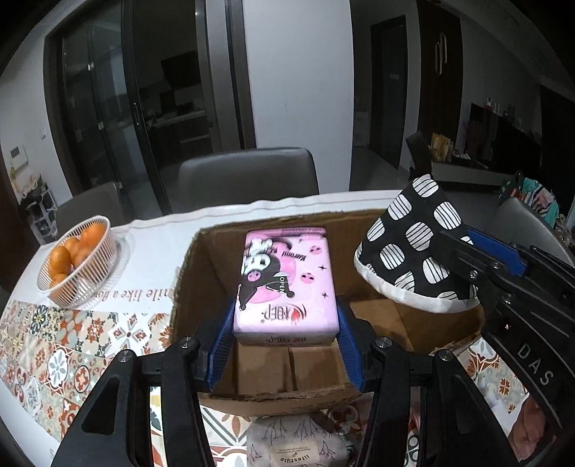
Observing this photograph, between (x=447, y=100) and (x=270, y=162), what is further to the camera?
(x=447, y=100)

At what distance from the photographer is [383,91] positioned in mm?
2313

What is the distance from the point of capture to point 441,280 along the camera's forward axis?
0.348ft

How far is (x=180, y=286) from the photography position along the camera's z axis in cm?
14.5

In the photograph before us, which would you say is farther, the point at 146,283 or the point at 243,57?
the point at 243,57

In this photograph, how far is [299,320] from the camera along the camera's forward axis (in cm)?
9.5

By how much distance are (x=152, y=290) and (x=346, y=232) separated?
0.332 m

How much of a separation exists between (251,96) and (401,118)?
6.827ft

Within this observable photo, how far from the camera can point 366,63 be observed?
2325 mm

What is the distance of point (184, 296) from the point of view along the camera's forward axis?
0.147 meters

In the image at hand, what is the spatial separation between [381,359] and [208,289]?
170 millimetres

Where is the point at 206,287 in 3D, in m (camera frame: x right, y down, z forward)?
(-0.073, 0.040, 0.194)

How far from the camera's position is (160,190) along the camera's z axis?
1388 mm

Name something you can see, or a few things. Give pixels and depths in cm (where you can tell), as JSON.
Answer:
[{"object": "patterned tablecloth", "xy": [54, 345]}, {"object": "open cardboard box", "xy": [194, 273], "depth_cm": 17.3}, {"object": "grey fabric pouch", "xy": [298, 445]}, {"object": "pink tissue pack", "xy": [286, 280], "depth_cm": 10.9}]

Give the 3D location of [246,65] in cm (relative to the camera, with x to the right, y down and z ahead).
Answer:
(-20.5, -96.0, 88.4)

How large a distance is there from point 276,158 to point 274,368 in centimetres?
46.1

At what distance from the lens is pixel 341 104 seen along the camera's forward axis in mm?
1065

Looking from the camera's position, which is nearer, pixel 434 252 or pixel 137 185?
pixel 434 252
